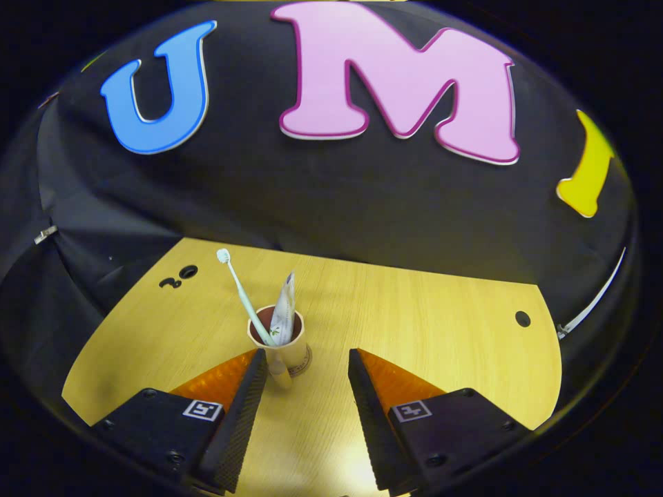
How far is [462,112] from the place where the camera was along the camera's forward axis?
0.717 ft

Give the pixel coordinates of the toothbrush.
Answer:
(241, 293)

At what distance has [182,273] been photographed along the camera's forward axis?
0.492 m

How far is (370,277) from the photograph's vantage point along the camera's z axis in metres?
0.523

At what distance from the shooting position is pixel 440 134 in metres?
0.254

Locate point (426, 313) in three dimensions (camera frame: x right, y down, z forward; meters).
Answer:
(0.206, 0.153, 0.428)

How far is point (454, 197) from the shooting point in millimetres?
339

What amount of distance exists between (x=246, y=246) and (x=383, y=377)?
57.8 centimetres

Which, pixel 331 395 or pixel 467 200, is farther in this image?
pixel 467 200

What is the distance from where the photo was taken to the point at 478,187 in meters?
0.311

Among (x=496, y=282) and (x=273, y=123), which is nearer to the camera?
(x=273, y=123)

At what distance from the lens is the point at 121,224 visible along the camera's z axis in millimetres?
431

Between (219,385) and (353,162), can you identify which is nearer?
(219,385)

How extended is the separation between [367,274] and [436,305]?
0.608 feet

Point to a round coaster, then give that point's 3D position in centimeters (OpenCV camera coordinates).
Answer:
[302,366], at (-4.3, 22.1, 32.0)

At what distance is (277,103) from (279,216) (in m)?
0.264

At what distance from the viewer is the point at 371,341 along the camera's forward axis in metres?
0.371

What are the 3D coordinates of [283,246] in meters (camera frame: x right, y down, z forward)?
(-0.122, -0.005, 0.560)

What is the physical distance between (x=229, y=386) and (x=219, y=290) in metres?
0.428
